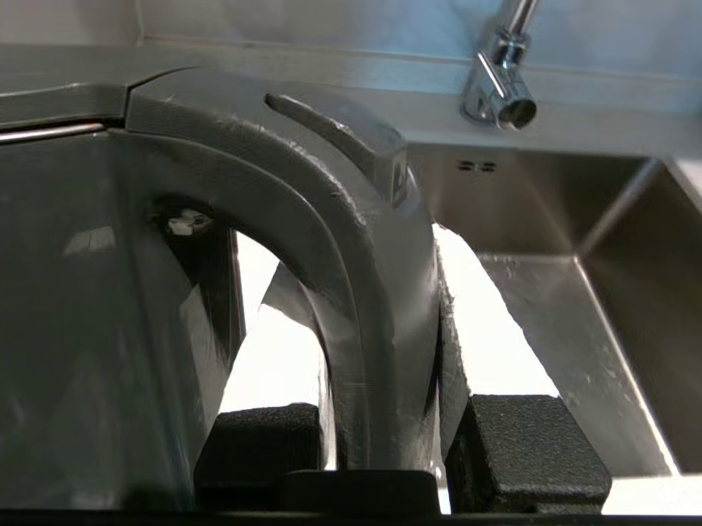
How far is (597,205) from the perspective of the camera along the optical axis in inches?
27.85

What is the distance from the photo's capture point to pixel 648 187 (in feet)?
2.180

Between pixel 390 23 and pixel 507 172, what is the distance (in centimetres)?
24.3

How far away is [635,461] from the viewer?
61.0 cm

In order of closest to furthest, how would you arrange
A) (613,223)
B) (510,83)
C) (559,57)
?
1. (510,83)
2. (559,57)
3. (613,223)

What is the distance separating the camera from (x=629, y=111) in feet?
2.236

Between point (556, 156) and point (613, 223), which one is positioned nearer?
point (556, 156)

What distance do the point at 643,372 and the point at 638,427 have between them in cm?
7.6

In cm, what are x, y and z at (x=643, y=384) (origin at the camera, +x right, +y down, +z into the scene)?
(40.2, 16.8, 66.2)

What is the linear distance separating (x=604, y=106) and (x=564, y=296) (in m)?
0.281

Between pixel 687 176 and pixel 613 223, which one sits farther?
pixel 613 223

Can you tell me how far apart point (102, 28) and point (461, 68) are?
41.9 centimetres

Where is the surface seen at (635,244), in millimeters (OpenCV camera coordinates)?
(402, -26, 686)

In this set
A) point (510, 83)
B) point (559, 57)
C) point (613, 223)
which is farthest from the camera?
point (613, 223)

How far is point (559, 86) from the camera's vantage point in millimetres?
658

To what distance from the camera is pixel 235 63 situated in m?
0.576

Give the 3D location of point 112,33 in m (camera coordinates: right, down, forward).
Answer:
(-0.228, -0.220, 0.444)

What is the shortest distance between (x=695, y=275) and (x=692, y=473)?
0.787 ft

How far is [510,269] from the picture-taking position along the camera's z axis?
0.763 m

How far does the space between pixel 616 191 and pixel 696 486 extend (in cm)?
43.7

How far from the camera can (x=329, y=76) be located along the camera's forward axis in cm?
60.2

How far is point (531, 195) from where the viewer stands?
0.680 metres

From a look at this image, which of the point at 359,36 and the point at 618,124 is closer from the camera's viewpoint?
the point at 359,36
